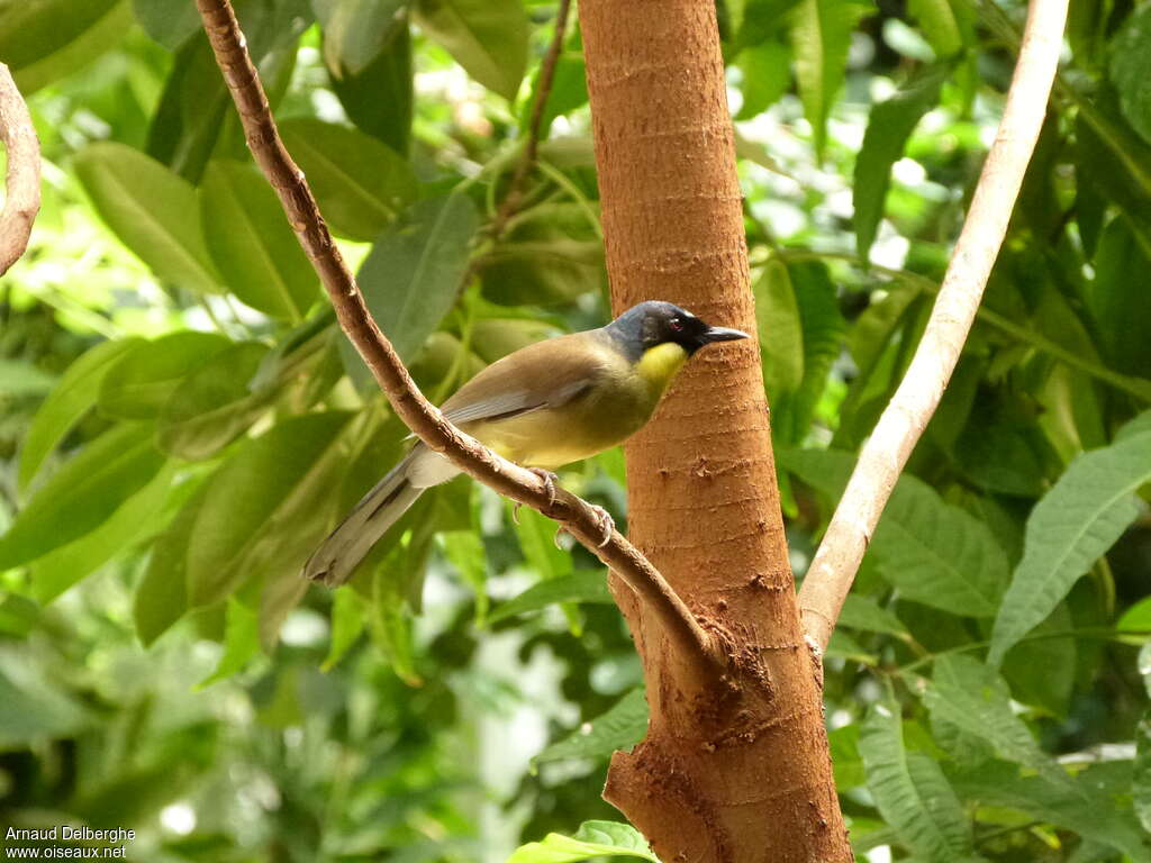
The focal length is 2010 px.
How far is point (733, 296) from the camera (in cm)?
83.9
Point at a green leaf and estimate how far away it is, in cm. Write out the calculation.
Pixel: (920, 539)
Edge pixels: (781, 450), (998, 597)
Apparent span = √((998 - 781)² + (597 - 450)²) = 262 px
Physical span ≈ 12.8 cm
Depth = focal length · physical span / apparent span = 2010 · 12.8 / 262 = 98.2 cm
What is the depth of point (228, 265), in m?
1.083
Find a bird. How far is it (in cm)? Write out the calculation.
Pixel: (537, 415)
Edge pixels: (302, 570), (704, 321)
Apparent span = √((704 - 302)² + (570 - 321)²) = 473 px
Physical span ≈ 21.5 cm
Depth = focal length · physical span / apparent span = 2010 · 21.5 / 473 = 91.4 cm
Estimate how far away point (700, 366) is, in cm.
82.9
